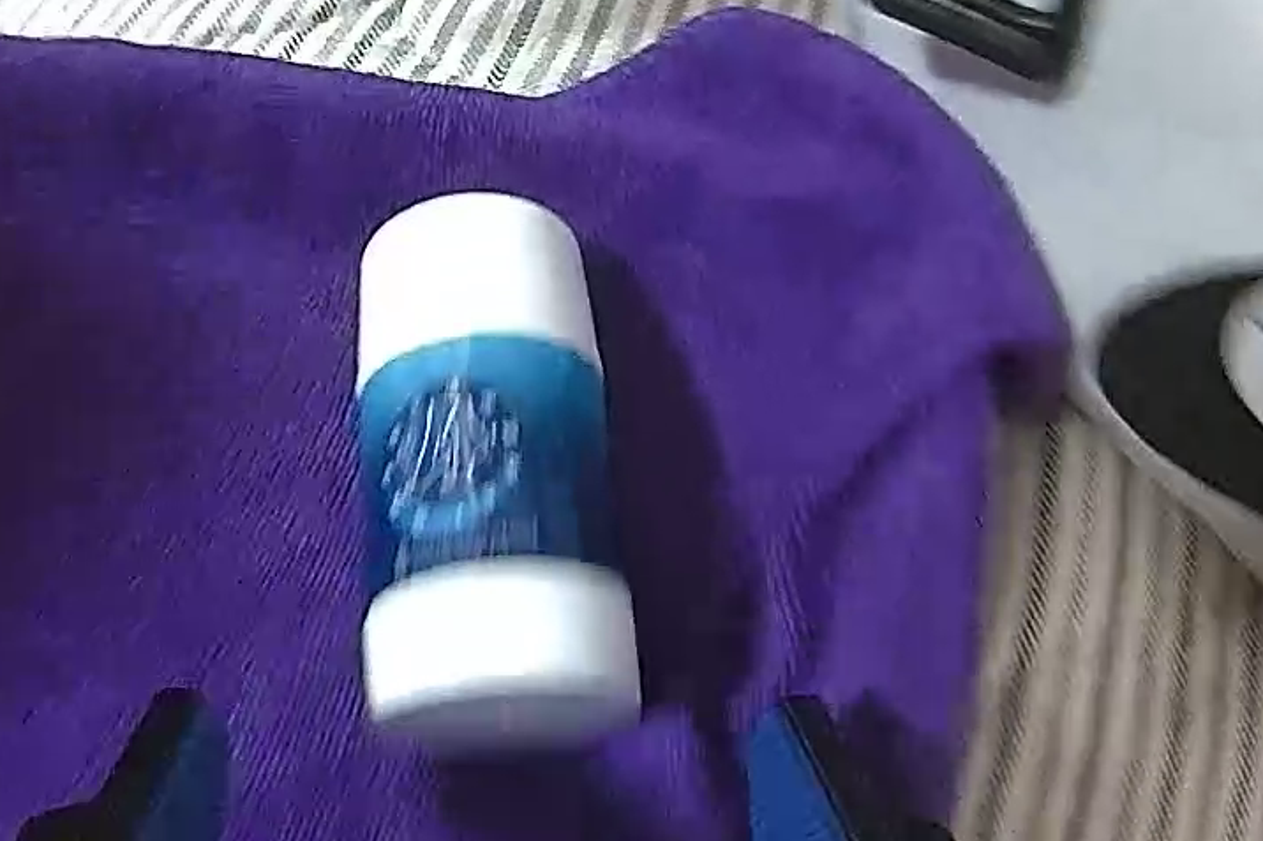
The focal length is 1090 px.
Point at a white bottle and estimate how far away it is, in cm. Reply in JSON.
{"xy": [501, 617], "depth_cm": 12.9}
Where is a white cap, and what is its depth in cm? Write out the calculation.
Position in the image: (452, 267)
Edge pixels: (360, 292), (583, 277)
Span in pixels = √((583 − 360)² + (292 − 277)²) = 224 px
Physical span ≈ 3.3 cm
Distance = focal length × physical span ÷ span in pixels = 1090 × 3.3 ÷ 224 = 16.1 cm
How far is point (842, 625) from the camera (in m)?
0.145
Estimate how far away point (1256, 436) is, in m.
0.134
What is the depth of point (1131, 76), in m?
0.123
